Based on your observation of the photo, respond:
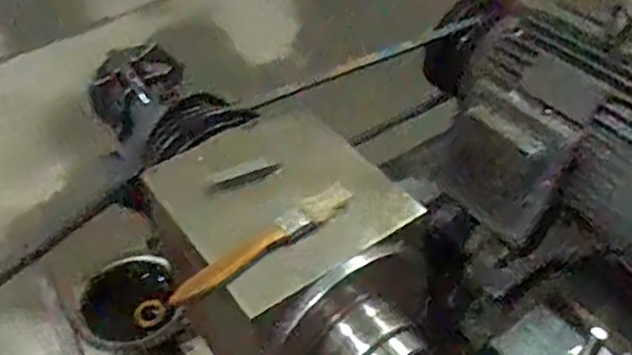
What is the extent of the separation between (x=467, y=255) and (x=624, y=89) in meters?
0.227

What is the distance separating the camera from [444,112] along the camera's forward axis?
80.1cm

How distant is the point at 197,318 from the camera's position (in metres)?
0.704

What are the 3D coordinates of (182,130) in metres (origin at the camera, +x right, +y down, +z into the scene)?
(-0.136, -0.048, 0.649)

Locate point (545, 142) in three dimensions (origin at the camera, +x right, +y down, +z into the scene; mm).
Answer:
(222, -34, 619)

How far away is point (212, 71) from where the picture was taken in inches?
33.78

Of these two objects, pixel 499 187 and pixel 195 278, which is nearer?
pixel 195 278

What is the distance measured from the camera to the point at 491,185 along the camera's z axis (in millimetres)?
656

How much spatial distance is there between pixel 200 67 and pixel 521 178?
43.0 cm

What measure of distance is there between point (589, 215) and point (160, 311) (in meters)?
0.476

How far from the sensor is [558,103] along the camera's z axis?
24.24 inches

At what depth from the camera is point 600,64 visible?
613mm

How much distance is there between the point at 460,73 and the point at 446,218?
0.197 meters

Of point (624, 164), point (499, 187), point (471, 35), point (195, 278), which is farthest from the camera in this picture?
point (471, 35)

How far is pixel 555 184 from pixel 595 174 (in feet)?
0.118

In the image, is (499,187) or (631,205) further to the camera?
(499,187)

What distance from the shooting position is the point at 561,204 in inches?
24.35

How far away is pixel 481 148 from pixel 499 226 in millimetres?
84

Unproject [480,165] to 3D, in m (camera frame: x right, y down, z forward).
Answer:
(0.169, -0.013, 0.657)

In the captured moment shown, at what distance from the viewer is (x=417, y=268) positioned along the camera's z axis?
69.8 cm

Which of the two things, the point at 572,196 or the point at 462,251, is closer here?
the point at 572,196

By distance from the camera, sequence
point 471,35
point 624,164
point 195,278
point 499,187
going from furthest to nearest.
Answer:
point 471,35
point 499,187
point 624,164
point 195,278

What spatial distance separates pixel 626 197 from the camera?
589mm
